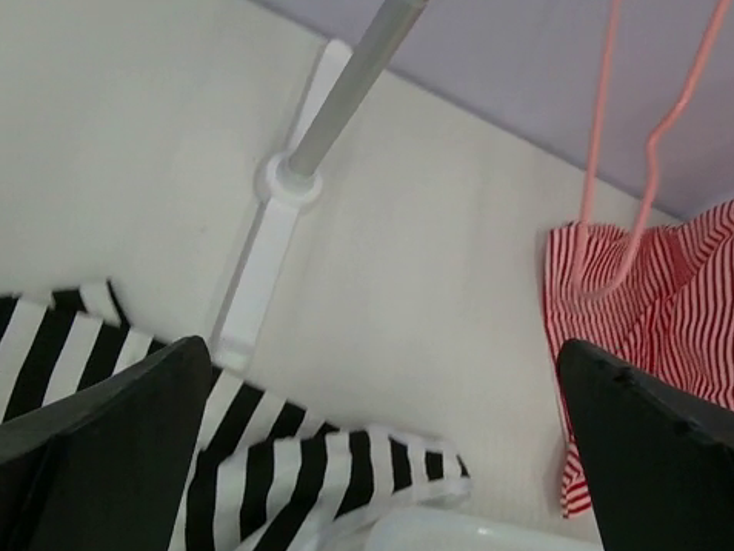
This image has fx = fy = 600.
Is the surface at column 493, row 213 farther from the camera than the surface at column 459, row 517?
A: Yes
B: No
A: Yes
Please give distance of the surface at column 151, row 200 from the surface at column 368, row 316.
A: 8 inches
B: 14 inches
A: 8 inches
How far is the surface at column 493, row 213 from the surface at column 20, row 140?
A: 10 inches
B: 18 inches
B: 18 inches
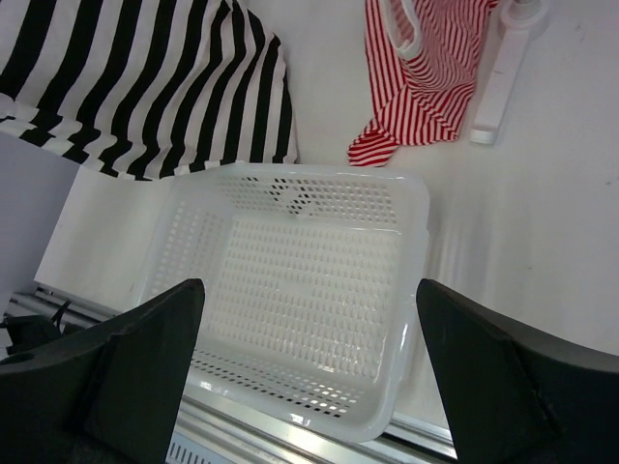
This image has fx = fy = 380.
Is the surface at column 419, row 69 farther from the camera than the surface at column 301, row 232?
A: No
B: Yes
A: No
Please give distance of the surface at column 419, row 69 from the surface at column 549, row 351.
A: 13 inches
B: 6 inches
A: 13 inches
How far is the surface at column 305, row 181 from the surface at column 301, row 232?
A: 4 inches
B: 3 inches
A: 4 inches
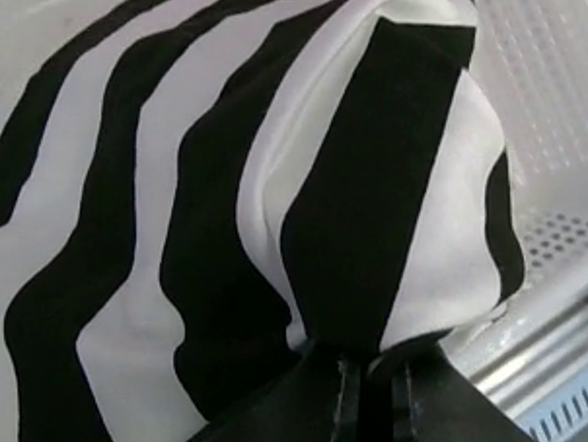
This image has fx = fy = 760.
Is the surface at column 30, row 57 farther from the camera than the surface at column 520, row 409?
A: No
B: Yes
A: No
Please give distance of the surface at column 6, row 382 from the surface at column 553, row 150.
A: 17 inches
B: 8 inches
A: 17 inches
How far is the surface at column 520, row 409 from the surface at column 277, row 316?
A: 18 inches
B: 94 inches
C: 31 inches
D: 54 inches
A: 18 inches
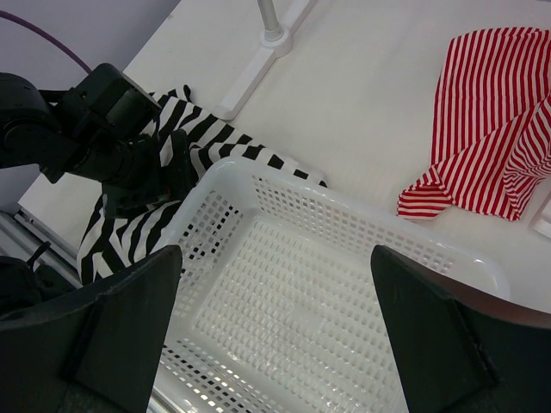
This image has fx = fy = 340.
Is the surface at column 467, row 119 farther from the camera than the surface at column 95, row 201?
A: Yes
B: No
B: No
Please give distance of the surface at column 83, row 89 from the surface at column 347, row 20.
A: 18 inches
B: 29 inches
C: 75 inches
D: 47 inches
A: 18 inches
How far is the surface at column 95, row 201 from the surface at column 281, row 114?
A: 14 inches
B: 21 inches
A: 14 inches
